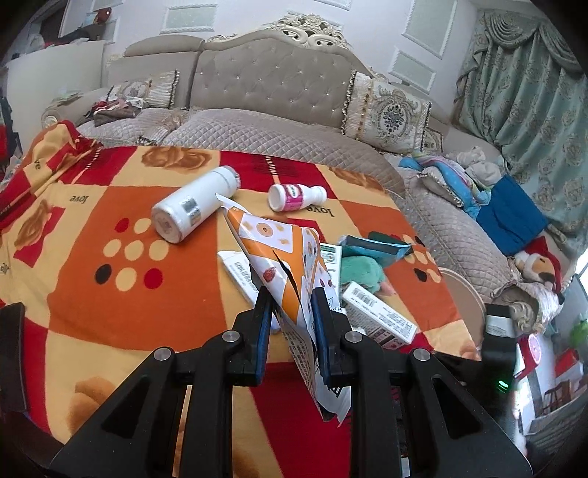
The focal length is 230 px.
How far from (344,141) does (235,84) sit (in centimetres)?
85.0

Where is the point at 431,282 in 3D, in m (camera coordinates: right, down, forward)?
(0.273, 0.081, 0.372)

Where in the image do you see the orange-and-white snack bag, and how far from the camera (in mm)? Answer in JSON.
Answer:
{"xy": [290, 257], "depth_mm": 108}

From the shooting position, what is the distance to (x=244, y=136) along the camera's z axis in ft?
3.356

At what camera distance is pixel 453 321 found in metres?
0.309

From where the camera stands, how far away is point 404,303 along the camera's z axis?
32.0 centimetres

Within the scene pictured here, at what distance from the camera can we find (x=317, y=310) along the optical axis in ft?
0.314

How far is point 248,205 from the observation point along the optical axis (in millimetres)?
406

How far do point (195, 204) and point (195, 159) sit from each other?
270 mm

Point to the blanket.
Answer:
[92, 221]

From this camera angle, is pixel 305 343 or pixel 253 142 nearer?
pixel 305 343

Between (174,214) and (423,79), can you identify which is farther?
(423,79)

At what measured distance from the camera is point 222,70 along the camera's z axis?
1.184 meters

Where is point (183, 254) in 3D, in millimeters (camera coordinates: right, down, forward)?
(-151, 20, 292)

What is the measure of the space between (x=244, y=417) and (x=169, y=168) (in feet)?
1.632

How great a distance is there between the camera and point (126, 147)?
0.481 meters

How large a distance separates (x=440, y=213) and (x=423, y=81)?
1475 mm

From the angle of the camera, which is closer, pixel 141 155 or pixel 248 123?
pixel 141 155

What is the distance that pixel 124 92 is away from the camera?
1034 millimetres
